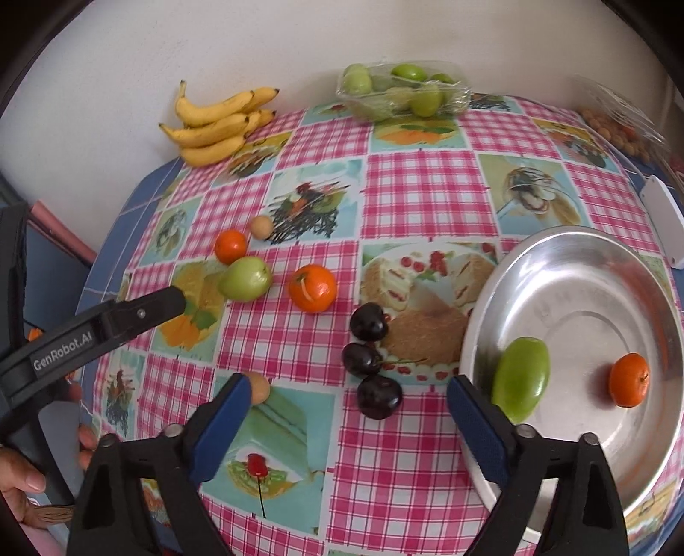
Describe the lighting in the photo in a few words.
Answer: Fairly bright, with dark corners
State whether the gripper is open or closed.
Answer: Open
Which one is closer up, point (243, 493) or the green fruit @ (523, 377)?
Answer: the green fruit @ (523, 377)
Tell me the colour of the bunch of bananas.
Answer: The bananas are yellow.
